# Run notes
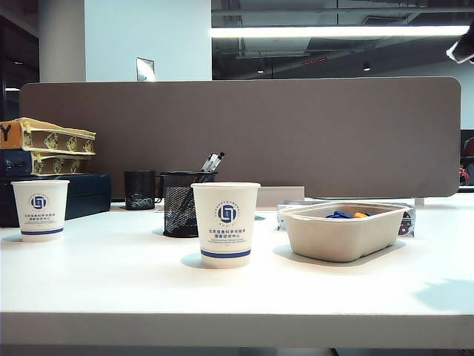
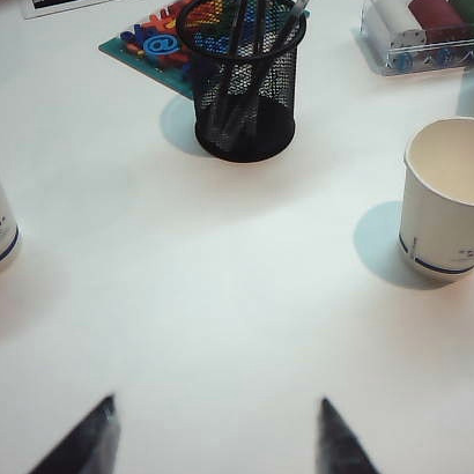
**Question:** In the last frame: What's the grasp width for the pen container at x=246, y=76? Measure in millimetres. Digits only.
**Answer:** 75

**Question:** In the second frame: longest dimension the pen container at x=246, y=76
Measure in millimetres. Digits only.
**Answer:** 106

